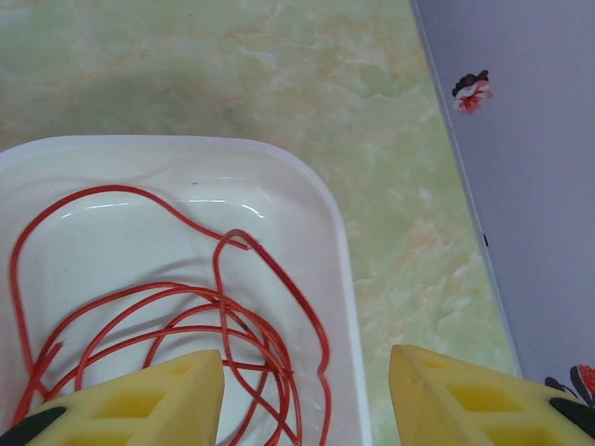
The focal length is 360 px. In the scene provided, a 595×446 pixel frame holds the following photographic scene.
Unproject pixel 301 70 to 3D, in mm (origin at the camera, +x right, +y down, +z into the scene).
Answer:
(1, -111, 261)

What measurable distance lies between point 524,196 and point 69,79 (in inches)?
14.48

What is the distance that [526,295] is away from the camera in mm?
354

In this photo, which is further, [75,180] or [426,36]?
[426,36]

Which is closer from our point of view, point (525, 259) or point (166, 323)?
point (166, 323)

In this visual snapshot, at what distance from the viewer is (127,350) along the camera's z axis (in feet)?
0.628

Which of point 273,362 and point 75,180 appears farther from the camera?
point 273,362

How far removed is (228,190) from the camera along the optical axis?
0.211 meters

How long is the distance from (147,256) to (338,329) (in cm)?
11.1

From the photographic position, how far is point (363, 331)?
255 mm

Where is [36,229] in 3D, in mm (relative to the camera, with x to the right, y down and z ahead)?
(-130, 3, 176)

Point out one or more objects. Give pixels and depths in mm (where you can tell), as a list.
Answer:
- white tray [339,252]: 179 mm
- red cable [187,317]

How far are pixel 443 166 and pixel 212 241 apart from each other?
8.05 inches

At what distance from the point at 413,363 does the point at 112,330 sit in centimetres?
16.8

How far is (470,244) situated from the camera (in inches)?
12.07

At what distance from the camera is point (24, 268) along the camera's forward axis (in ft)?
0.569

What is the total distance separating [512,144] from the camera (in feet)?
1.091

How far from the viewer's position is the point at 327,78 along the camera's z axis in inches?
10.61
